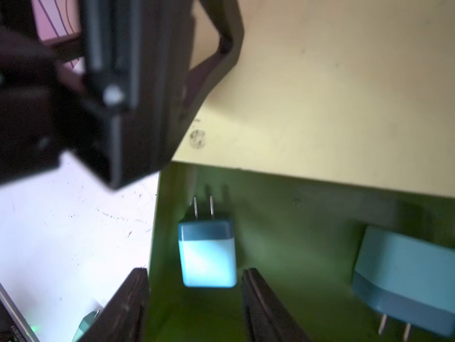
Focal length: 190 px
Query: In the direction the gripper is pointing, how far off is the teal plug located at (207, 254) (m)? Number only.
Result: 0.036
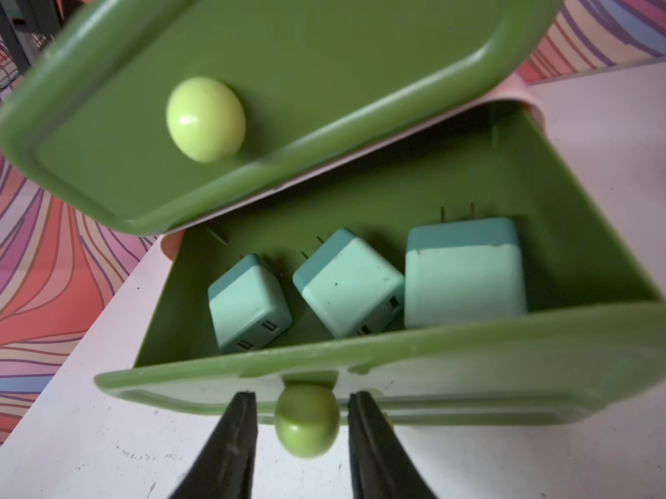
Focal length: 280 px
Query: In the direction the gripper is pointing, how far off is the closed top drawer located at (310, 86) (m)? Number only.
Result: 0.036
